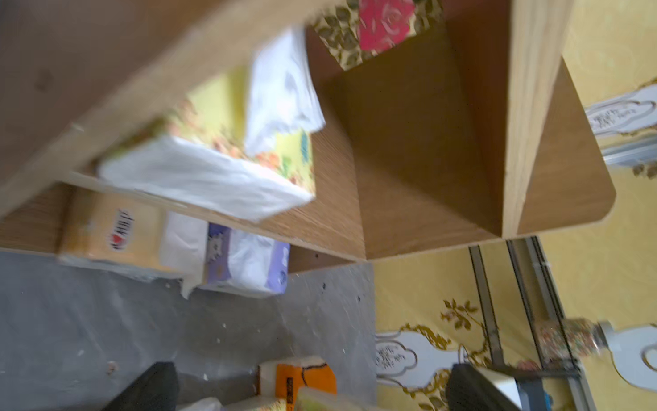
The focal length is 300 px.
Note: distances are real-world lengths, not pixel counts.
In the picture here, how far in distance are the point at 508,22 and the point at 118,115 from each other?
10.0cm

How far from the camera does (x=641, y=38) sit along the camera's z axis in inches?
23.45

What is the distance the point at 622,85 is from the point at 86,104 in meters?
0.93

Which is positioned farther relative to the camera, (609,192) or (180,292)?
(180,292)

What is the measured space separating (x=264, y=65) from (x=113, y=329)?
270mm

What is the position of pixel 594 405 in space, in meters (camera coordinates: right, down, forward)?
(0.501, 0.356, 0.598)

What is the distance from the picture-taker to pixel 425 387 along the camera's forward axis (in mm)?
745

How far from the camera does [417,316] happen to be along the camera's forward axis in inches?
32.99

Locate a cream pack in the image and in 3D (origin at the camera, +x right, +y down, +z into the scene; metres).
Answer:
[109,232], at (-0.159, 0.019, 0.205)

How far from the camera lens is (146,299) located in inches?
11.13

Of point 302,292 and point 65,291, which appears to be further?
point 302,292

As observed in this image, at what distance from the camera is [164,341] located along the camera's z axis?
11.39 inches

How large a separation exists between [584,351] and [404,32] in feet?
2.08

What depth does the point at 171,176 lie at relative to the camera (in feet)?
0.38

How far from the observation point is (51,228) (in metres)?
0.21

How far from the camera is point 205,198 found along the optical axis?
0.463 ft

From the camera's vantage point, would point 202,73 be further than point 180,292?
No

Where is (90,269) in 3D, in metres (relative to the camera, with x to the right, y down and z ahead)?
(-0.208, 0.052, 0.246)
